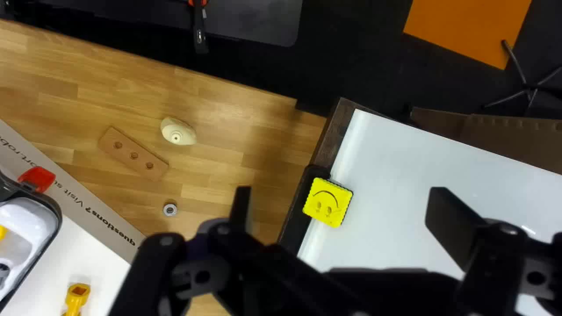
[request] Compute the depth of pixel 352,128 in camera coordinates.
Options: 31 inches | 17 inches
[reply] 17 inches
[request] Who's farther from the camera here, pixel 171,148 or pixel 315,165?
Options: pixel 171,148 | pixel 315,165
[reply] pixel 171,148
[request] Is it pixel 37,163 or pixel 355,146 that's closer to the camera?
Options: pixel 37,163 | pixel 355,146
[reply] pixel 355,146
[request] Work out how far pixel 59,255 is from the camera's viewpoint.
Options: 31 inches | 52 inches | 19 inches | 86 inches
[reply] 19 inches
